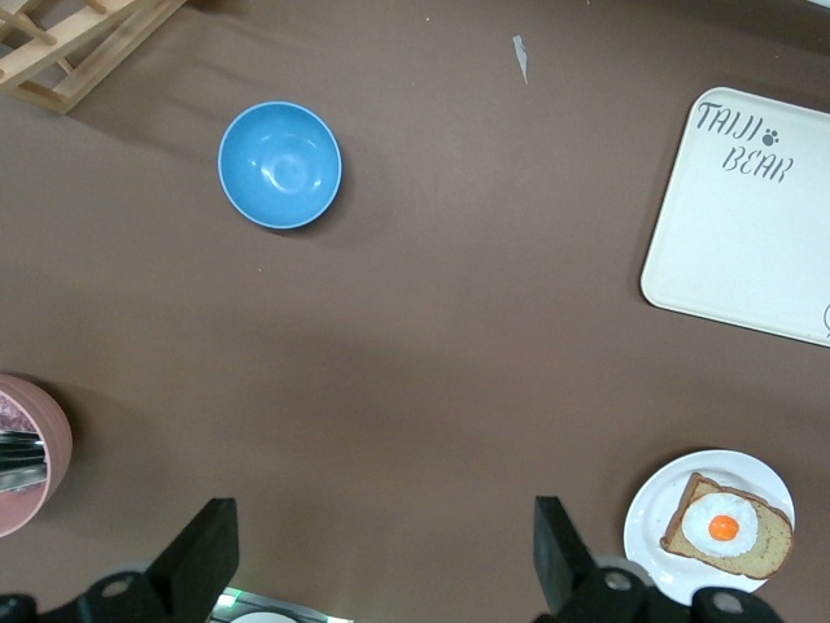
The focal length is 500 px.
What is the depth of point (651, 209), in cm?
60.9
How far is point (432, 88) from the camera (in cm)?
58.2
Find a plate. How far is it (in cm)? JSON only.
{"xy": [678, 576], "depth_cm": 67.2}
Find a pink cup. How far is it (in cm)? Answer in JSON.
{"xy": [21, 505], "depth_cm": 59.5}
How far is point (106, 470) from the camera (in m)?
0.653
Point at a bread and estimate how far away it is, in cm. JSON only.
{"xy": [768, 554], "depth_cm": 61.3}
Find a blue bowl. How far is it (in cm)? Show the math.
Position in the image: (280, 165)
Edge pixels: (280, 101), (280, 227)
Apparent size = 227 - 101 = 126 px
Physical size ≈ 13.5 cm
Distance from the camera = focal length × physical size / apparent size = 500 × 13.5 / 126 = 53.6 cm
